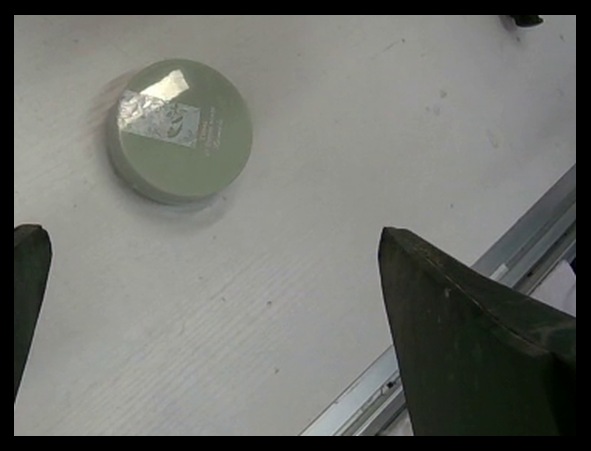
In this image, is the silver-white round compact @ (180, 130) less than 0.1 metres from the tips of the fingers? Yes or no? No.
